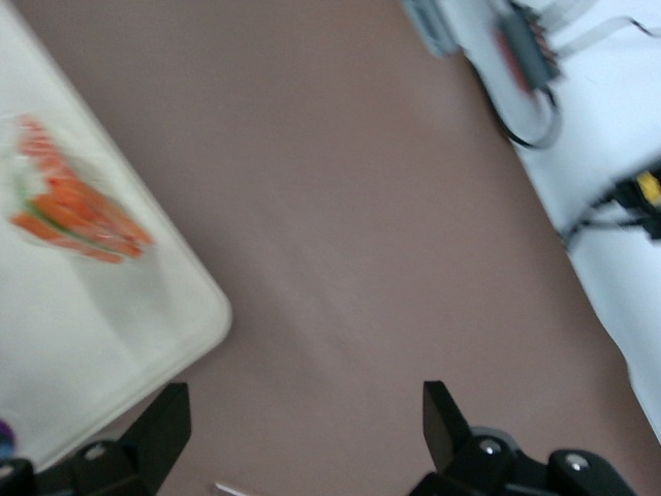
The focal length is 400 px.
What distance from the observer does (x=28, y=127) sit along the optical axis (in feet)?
1.14

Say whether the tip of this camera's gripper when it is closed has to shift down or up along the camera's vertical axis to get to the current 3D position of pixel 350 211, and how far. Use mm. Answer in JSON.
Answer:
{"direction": "up", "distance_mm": 92}

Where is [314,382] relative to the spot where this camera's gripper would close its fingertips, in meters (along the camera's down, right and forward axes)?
(0.083, -0.011, 0.249)

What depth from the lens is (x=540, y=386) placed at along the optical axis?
0.46 metres

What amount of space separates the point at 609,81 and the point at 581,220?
0.18m

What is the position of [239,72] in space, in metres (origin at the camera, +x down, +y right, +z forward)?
(-0.173, -0.095, 0.391)

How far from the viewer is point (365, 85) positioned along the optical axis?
41.9 cm

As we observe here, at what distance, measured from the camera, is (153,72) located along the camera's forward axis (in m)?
0.37

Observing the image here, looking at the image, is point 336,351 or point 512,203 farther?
point 512,203

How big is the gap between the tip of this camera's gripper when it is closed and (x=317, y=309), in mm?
251

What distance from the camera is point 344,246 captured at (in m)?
0.41

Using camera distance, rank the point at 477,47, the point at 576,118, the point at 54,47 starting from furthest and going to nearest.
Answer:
the point at 576,118 → the point at 477,47 → the point at 54,47

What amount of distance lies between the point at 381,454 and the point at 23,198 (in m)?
0.42

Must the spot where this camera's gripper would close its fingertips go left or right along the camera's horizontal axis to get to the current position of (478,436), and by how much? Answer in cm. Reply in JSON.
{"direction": "right", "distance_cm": 4.6}

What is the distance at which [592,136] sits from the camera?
48.7 centimetres

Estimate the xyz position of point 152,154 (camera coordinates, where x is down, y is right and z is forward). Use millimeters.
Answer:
(-88, -172, 372)

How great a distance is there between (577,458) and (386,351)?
1.110 ft

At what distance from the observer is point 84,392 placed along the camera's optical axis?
0.35m

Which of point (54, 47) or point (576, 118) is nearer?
point (54, 47)

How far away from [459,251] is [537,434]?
23.6 cm

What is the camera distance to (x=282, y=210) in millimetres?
399

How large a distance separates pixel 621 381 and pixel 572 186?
0.25 meters

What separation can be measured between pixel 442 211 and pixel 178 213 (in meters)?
0.27

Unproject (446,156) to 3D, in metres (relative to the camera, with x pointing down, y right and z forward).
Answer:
(-0.102, 0.123, 0.439)

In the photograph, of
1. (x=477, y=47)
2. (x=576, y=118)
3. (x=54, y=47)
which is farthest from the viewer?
(x=576, y=118)

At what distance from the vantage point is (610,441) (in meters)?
0.48

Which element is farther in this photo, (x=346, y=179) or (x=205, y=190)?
(x=346, y=179)
